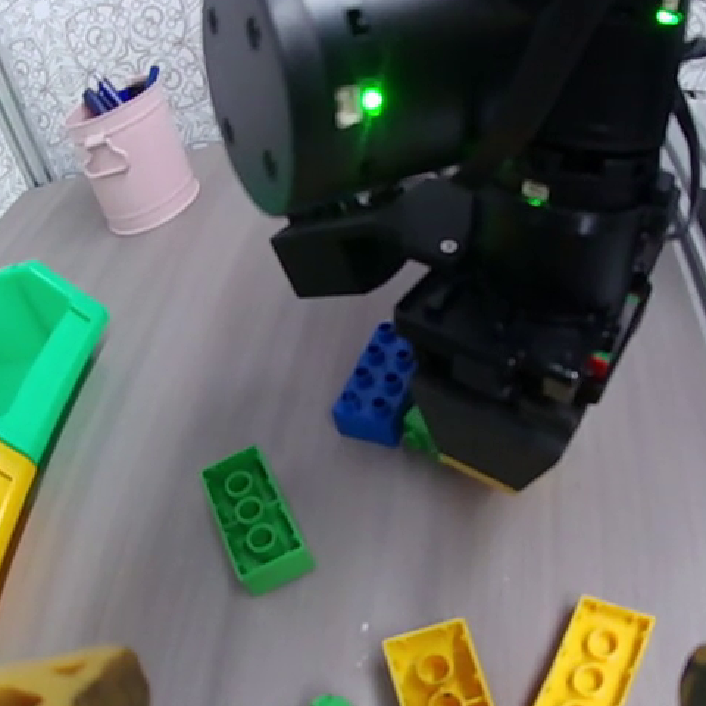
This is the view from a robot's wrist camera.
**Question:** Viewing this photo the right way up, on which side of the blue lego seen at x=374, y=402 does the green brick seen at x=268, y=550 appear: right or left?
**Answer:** left

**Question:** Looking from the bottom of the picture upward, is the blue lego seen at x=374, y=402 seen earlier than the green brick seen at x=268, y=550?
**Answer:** no

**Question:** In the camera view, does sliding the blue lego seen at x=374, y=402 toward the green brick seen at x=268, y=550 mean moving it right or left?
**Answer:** left

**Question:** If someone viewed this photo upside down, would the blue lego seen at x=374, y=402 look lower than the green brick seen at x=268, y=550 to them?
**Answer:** yes

